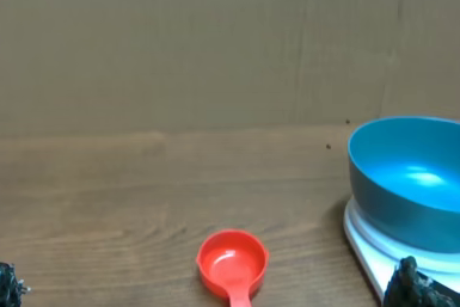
Tell me the sideways offset of the blue bowl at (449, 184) relative to the end effector. Measure in centimetres. Roughly is fine. Positive means right. -> 26
What's the depth to the scoop at (232, 258), in centimetres? Roughly is fine. -> 38
how far do I still have to push forward to be even with the blue bowl
Measure in centimetres. Roughly is fine. -> 29
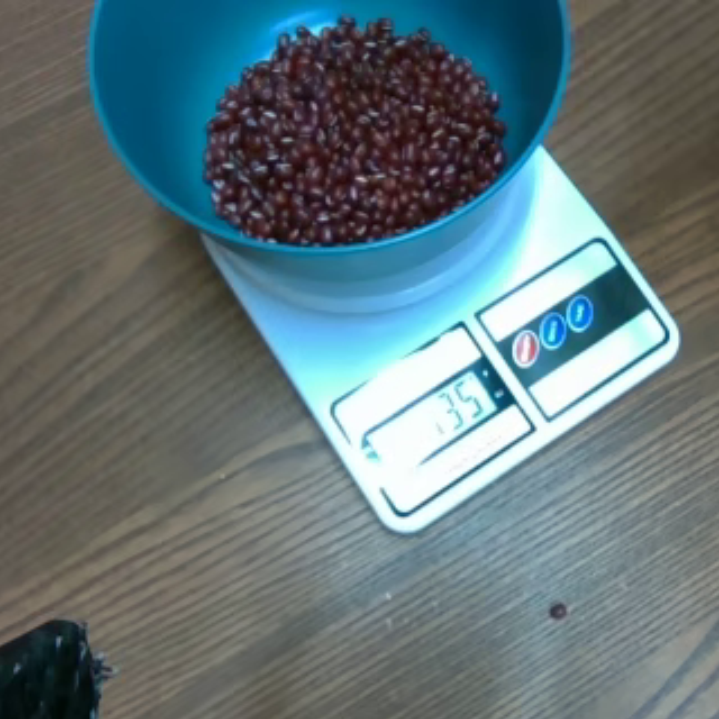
Tell me the sideways offset of the blue bowl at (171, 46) relative to the end effector. Measure in centimetres. Roughly is fine. Use signs: + is right. -> -11
What's the depth to the white scale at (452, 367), in centimetres? Roughly is fine. -> 31
how far do I still have to push forward to be even with the blue bowl
Measure in centimetres. Roughly is fine. -> 24
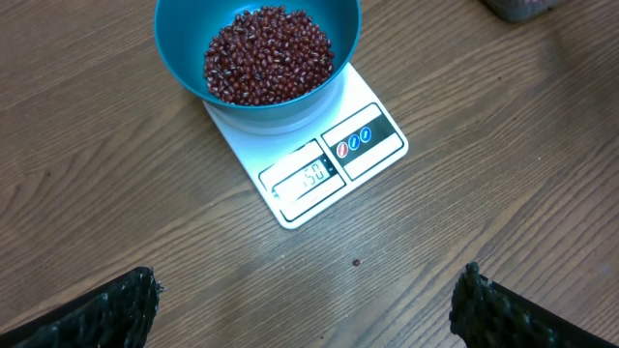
Tell me the sideways offset of the blue bowl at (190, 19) relative to the end effector. Measure in centimetres. Roughly is fine. Count right as positive. -> -11
What's the depth to the blue bowl, in centimetres? Roughly is fine. -> 28
how far do I still have to push forward to be even with the display at (306, 179)
Measure in centimetres. Roughly is fine. -> 20
